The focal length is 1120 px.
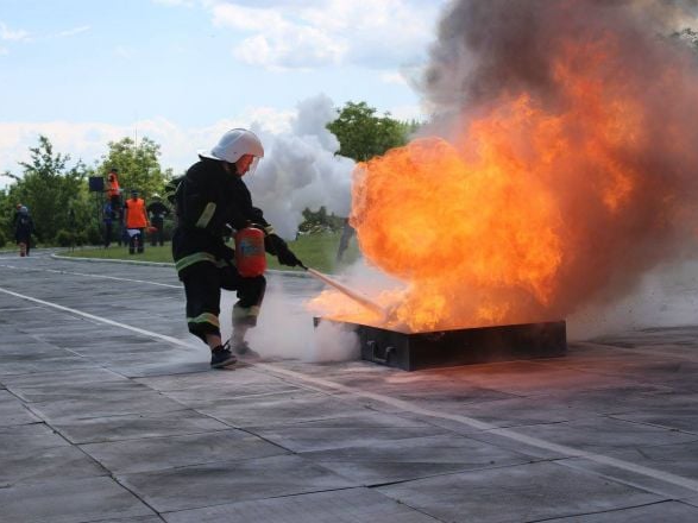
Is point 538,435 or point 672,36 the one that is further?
point 672,36

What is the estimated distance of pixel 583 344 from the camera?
10572 mm

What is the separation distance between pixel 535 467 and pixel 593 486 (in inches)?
17.8

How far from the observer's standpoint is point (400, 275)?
33.3ft

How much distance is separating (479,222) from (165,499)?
519cm

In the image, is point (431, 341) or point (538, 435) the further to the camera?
point (431, 341)

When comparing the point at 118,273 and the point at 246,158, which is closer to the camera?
the point at 246,158

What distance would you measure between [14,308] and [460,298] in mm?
9637

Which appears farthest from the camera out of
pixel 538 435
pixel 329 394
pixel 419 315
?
pixel 419 315

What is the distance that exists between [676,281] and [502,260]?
10.9ft

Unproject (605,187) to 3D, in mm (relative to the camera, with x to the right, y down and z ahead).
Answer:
(2347, -679, 10308)

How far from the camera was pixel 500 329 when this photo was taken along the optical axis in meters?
9.47

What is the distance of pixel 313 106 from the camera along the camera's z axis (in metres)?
25.4

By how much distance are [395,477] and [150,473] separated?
51.0 inches

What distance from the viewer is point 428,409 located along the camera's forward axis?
24.4 feet

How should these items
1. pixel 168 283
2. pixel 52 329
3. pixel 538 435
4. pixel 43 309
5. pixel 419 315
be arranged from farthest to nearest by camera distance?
pixel 168 283 > pixel 43 309 > pixel 52 329 > pixel 419 315 > pixel 538 435

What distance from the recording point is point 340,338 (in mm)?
10180

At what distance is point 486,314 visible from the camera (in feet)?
32.5

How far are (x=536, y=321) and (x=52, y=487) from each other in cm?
534

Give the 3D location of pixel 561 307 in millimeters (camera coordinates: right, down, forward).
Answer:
(1955, 421, 10357)

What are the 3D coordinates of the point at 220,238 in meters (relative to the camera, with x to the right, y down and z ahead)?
(-1.17, -0.21, 10.21)

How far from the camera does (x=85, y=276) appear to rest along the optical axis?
26.2 m

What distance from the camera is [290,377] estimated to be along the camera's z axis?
360 inches
